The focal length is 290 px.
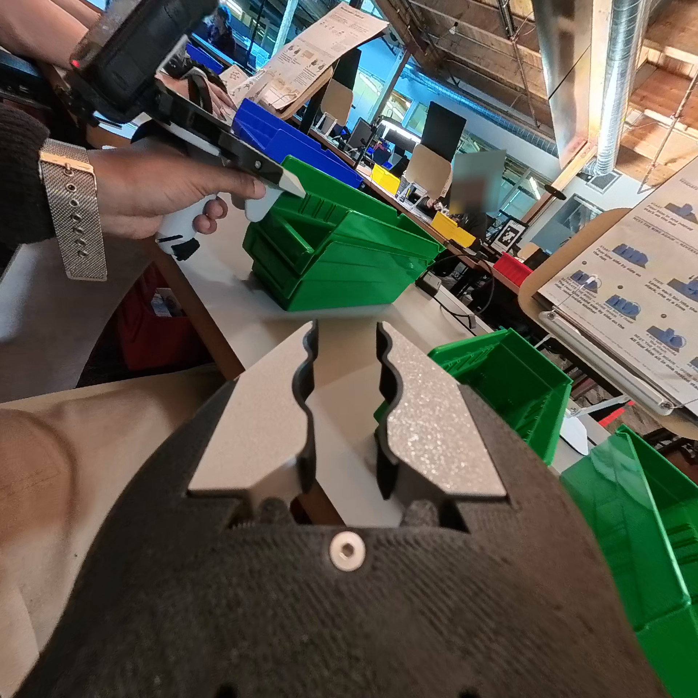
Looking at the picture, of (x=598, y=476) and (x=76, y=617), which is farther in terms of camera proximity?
(x=598, y=476)

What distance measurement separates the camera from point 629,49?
8.851 ft

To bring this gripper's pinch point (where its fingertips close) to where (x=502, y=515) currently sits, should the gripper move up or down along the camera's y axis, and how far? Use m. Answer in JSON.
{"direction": "down", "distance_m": 0.048}

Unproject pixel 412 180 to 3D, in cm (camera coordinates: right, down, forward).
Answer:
(45.4, -120.3, 208.6)

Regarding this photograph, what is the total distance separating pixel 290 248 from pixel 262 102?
1006 mm

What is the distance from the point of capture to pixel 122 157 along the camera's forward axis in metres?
0.199

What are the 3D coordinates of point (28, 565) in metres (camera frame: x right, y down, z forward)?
(-0.190, 0.129, 0.174)

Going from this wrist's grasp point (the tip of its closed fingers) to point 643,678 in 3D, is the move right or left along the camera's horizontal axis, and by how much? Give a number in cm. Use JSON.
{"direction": "right", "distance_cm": 4.1}

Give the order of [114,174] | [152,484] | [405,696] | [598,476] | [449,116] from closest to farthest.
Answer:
1. [405,696]
2. [152,484]
3. [114,174]
4. [598,476]
5. [449,116]

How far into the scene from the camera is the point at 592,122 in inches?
181.76

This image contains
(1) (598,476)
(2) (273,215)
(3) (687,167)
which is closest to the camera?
(2) (273,215)

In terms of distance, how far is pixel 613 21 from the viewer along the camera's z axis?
2493 mm

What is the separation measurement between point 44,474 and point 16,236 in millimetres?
157

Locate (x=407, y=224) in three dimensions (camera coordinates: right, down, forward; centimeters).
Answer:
(10.2, -21.8, 51.3)

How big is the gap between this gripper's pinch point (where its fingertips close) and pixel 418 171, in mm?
2287

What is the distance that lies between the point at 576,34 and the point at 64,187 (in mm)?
4909

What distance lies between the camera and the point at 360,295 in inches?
16.89

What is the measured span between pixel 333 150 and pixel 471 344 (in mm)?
2544

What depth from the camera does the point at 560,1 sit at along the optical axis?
8.782 feet

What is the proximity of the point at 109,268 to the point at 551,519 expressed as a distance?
2.555ft

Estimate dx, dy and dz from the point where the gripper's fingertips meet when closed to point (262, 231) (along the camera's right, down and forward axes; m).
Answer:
(-0.093, -0.112, 0.163)

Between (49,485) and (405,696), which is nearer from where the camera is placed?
(405,696)

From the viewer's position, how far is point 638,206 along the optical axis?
0.481 meters

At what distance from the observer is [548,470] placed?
0.068 meters

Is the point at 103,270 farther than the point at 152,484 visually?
Yes

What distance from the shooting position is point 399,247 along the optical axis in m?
0.383

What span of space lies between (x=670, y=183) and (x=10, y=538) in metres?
0.881
